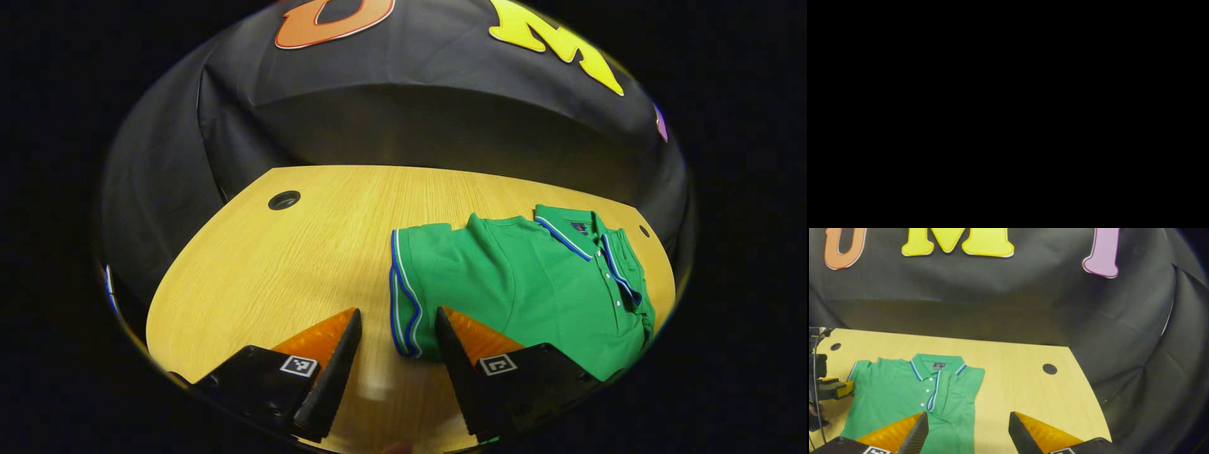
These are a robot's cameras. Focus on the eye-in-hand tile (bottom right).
Kindly provide the distance between the collar near (937, 366) and the spot at pixel (1024, 397). (in centimetres) Answer in JSON.
=> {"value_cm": 28.2}
What is the depth value of the spot at pixel (1062, 354)? (in centimetres) Answer in JSON.
=> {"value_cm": 65.9}
What's the distance between the spot at pixel (883, 414) and the spot at pixel (968, 324)? (in centimetres) Answer in JSON.
=> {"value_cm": 42.7}
Give me the depth of the collar near (937, 366). (in centimetres) Answer in JSON.
=> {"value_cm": 47.1}
How far is the spot at pixel (956, 344) to the spot at pixel (828, 358)? (in centimetres) Answer in JSON.
=> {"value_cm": 52.4}
Is the spot at pixel (883, 414) farther from the camera than the spot at pixel (1024, 397)? Answer in JSON.
=> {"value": false}
whether the spot at pixel (1091, 353) is farther from the viewer than the spot at pixel (968, 324)
Answer in JSON.
=> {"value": true}
